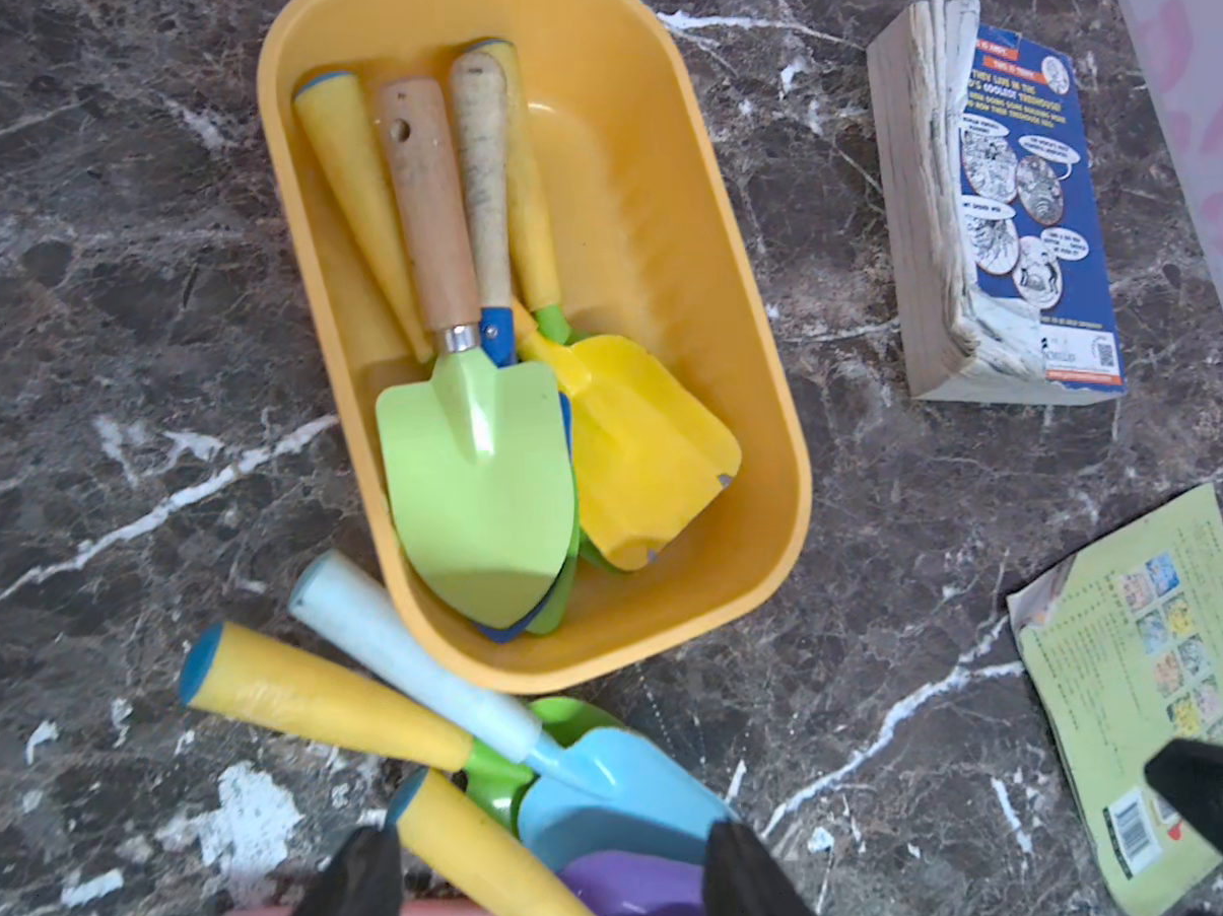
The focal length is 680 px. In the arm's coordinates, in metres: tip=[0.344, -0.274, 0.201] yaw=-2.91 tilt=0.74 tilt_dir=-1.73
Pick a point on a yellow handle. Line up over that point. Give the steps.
Yellow handle: pixel (506, 878)
Spot straight below the gripper: (407, 717)
Offset right in the image: about 0.038 m
Offset up in the image: about -0.053 m
Image right, in the arm's axes = (cos(yaw), sin(yaw)) = (cos(-2.91), sin(-2.91)) = (-0.973, -0.230)
Image up, in the arm's axes = (-sin(yaw), cos(yaw)) = (0.230, -0.973)
Move = offset right * image right + offset up * image up = 0.038 * (-0.973, -0.230) + (-0.053) * (0.230, -0.973) = (-0.049, 0.043) m
Goal = tip + move = (0.344, -0.274) + (-0.049, 0.043) = (0.295, -0.231) m
Distance to move = sqrt((-0.049)^2 + 0.043^2) = 0.065 m
Lined up before the move (within 0.02 m)? 0.065 >= 0.02, so no
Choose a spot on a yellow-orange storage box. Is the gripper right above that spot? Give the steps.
Yellow-orange storage box: pixel (664, 214)
Spot straight below the gripper: (407, 717)
Offset right in the image: about 0.103 m
Offset up in the image: about 0.197 m
Image right, in the arm's axes = (cos(yaw), sin(yaw)) = (cos(-2.91), sin(-2.91)) = (-0.973, -0.230)
Image up, in the arm's axes = (-sin(yaw), cos(yaw)) = (0.230, -0.973)
Move = offset right * image right + offset up * image up = 0.103 * (-0.973, -0.230) + 0.197 * (0.230, -0.973) = (-0.055, -0.215) m
Goal = tip + move = (0.344, -0.274) + (-0.055, -0.215) = (0.289, -0.489) m
Distance to move = sqrt((-0.055)^2 + (-0.215)^2) = 0.222 m
Lined up (within 0.02 m)? 0.222 >= 0.02, so no
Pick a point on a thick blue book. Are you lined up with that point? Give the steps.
Thick blue book: pixel (1002, 204)
Spot straight below the gripper: (407, 717)
Offset right in the image: about 0.306 m
Offset up in the image: about 0.238 m
Image right, in the arm's axes = (cos(yaw), sin(yaw)) = (cos(-2.91), sin(-2.91)) = (-0.973, -0.230)
Image up, in the arm's axes = (-sin(yaw), cos(yaw)) = (0.230, -0.973)
Move = offset right * image right + offset up * image up = 0.306 * (-0.973, -0.230) + 0.238 * (0.230, -0.973) = (-0.243, -0.302) m
Goal = tip + move = (0.344, -0.274) + (-0.243, -0.302) = (0.101, -0.576) m
Distance to move = sqrt((-0.243)^2 + (-0.302)^2) = 0.388 m
Lined up (within 0.02 m)? 0.388 >= 0.02, so no
